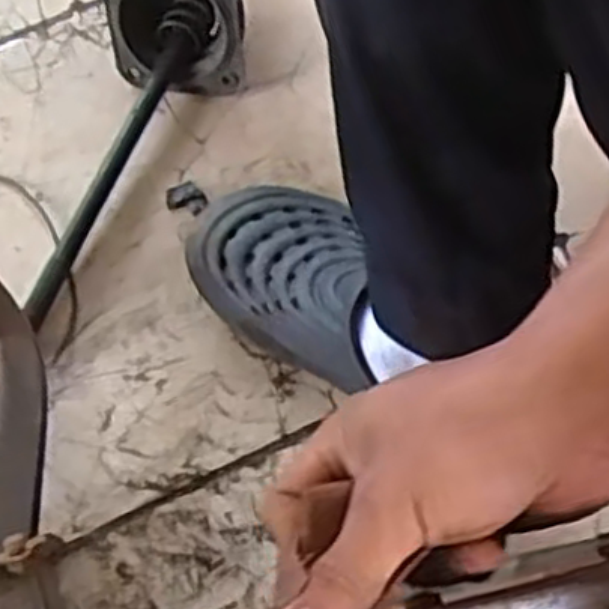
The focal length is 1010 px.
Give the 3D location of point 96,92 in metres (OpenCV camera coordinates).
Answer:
(-0.160, -0.163, 0.779)

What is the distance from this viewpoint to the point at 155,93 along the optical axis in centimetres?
76.2

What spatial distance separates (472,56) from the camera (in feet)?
1.528

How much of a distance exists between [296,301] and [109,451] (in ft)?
0.529

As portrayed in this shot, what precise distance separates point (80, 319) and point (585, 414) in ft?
1.472

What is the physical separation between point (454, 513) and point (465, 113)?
225mm

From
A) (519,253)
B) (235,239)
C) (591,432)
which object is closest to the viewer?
(591,432)

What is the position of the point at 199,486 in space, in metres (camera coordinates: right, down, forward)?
(-0.069, 0.119, 0.652)

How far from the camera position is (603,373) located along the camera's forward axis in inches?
12.55

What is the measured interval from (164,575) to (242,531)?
0.056 metres

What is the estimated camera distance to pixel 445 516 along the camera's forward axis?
32.3 centimetres

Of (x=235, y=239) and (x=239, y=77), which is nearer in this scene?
(x=235, y=239)

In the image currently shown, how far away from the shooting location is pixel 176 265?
71.5 centimetres

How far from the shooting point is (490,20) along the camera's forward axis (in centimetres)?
45.7

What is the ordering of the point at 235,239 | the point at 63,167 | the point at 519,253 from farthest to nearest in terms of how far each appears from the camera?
the point at 63,167 → the point at 235,239 → the point at 519,253

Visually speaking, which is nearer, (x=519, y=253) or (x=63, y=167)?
(x=519, y=253)

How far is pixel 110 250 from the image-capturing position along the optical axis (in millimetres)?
718

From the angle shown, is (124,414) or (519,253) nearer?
(519,253)

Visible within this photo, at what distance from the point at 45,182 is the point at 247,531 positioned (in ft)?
0.987

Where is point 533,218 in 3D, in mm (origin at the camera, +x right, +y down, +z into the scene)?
(114, -42, 518)

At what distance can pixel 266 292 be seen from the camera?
0.642 m

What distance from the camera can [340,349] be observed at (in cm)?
62.0

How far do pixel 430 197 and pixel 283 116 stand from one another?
286 mm
